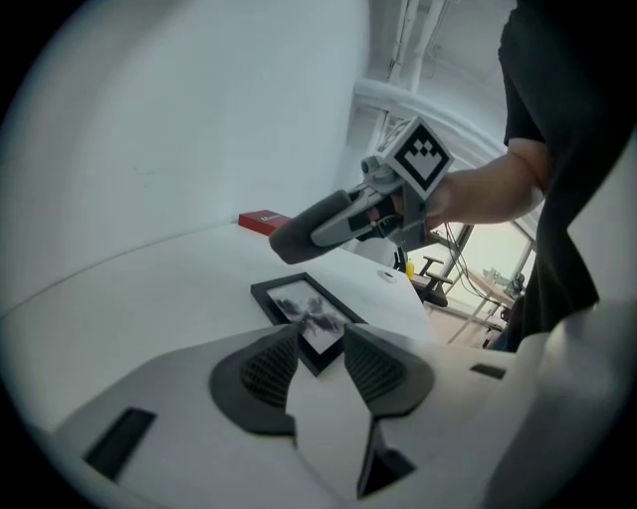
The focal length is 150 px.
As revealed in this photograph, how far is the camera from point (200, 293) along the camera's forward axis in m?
0.177

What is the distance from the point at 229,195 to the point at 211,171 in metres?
0.097

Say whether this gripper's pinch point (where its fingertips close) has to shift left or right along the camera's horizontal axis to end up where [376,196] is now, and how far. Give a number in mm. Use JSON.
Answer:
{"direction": "right", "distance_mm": 55}

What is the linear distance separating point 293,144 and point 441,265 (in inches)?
97.97

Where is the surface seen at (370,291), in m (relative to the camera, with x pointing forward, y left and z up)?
(0.328, -0.115, -0.088)

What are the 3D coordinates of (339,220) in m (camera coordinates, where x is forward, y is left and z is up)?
(0.170, -0.023, 0.039)

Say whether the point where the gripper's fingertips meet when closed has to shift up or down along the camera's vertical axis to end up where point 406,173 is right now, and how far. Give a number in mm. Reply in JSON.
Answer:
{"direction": "up", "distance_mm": 134}

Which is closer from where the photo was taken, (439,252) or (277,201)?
(277,201)

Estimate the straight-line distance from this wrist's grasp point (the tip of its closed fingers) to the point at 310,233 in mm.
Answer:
118

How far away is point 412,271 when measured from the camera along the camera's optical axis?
1.323 metres

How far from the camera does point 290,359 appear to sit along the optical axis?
0.079 m

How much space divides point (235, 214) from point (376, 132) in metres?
1.604

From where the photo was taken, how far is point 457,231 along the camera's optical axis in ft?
5.876

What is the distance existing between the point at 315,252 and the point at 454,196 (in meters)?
0.200

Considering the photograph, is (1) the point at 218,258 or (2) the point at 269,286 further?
(1) the point at 218,258

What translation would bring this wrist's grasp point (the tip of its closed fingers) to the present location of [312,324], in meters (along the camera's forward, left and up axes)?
(0.083, 0.019, -0.044)

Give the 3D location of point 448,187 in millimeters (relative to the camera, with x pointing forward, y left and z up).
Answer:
(143, -158, 82)

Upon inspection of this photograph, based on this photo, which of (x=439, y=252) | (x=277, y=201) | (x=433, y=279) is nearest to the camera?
(x=277, y=201)

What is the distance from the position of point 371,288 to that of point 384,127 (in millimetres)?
1713

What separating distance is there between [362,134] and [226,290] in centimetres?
198.0

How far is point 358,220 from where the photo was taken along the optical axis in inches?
6.52

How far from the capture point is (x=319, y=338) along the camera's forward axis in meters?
0.176

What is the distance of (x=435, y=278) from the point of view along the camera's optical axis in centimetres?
103.0

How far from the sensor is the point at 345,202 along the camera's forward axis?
18.4 cm

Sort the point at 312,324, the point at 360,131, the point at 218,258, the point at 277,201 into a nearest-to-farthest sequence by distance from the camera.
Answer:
the point at 312,324
the point at 218,258
the point at 277,201
the point at 360,131

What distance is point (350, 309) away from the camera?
0.235 m

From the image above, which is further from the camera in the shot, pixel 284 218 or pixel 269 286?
pixel 284 218
